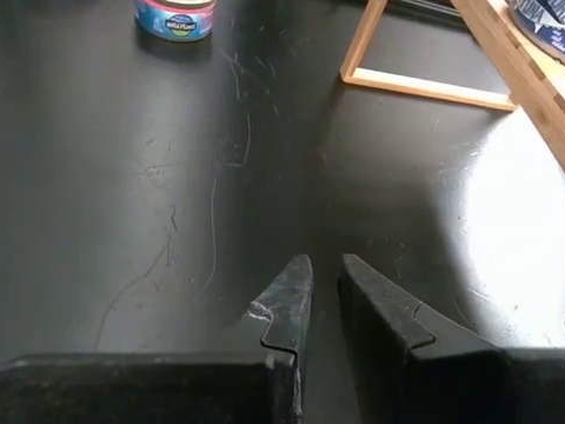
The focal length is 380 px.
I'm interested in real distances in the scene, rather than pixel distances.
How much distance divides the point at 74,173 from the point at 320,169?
0.640 feet

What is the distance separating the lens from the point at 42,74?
326 mm

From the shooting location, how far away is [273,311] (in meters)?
0.072

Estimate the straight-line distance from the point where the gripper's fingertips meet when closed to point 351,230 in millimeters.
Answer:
208

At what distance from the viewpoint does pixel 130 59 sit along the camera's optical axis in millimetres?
364

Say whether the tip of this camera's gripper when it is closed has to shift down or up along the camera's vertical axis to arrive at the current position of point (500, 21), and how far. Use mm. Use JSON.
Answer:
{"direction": "up", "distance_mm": 126}

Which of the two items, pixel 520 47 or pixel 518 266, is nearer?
pixel 520 47

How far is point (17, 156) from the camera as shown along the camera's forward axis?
0.276 meters

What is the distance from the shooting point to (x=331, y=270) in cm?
28.6

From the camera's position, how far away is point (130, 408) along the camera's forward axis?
3.7cm

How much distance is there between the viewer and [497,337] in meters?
0.287

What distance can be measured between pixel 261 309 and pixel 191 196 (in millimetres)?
231

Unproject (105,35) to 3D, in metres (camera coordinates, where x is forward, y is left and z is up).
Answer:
(0.375, 0.172, 0.171)

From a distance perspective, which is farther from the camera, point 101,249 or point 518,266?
point 518,266

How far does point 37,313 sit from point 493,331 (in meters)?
0.313

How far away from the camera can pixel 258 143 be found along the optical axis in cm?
34.3

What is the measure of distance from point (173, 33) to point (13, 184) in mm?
216

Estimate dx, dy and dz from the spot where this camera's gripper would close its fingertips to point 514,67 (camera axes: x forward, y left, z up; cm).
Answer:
(9.1, -11.1, 9.5)

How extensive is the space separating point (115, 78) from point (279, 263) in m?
0.224

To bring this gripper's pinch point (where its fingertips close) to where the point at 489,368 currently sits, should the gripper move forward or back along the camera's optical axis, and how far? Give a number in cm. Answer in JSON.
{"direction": "back", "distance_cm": 7.1}

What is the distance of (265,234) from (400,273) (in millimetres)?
111

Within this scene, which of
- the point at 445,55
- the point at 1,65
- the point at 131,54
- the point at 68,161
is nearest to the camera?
the point at 68,161

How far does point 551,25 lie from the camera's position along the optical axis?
0.191 meters

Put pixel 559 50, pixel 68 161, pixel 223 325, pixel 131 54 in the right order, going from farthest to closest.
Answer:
pixel 131 54
pixel 68 161
pixel 223 325
pixel 559 50

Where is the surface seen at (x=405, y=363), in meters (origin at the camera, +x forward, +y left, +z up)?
(0.059, -0.019, -0.023)

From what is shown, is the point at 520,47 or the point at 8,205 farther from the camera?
the point at 8,205

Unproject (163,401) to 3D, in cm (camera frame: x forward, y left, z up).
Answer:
(3.6, 1.1, -1.8)
